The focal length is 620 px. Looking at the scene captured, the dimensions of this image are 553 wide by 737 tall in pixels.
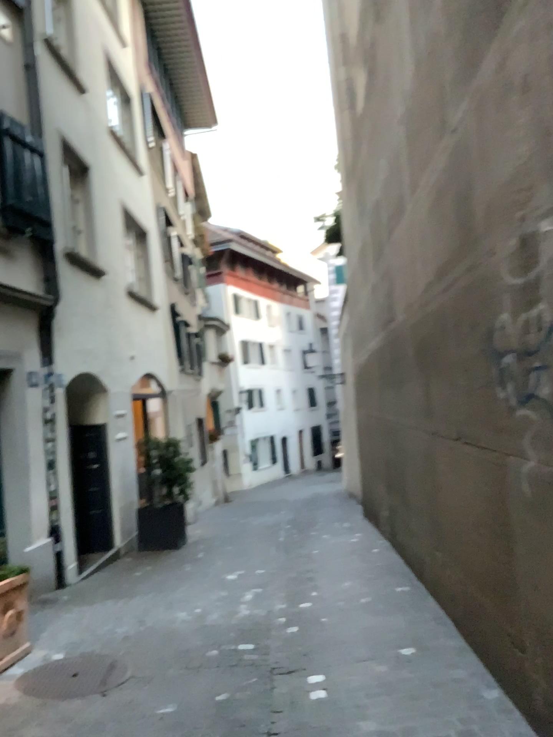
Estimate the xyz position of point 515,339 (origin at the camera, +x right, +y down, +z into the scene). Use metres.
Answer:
(0.96, -0.08, 2.48)

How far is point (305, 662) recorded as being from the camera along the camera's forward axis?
3740mm

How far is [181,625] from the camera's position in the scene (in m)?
4.72

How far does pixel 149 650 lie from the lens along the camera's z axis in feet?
13.7

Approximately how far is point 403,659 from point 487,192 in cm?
265

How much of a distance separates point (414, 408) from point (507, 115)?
2.86 m

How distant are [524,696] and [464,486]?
3.68ft

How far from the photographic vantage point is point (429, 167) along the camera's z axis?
154 inches

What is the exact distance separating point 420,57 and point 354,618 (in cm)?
386

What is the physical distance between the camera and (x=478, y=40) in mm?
2729

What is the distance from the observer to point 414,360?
4801mm

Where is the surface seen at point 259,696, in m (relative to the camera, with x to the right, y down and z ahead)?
(-0.09, 1.80, 3.31)

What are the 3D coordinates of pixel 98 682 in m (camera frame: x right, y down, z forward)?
(-1.06, 1.92, 3.69)

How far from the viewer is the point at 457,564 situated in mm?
3812

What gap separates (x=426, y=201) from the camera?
13.3 ft

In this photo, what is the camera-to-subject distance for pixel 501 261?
102 inches
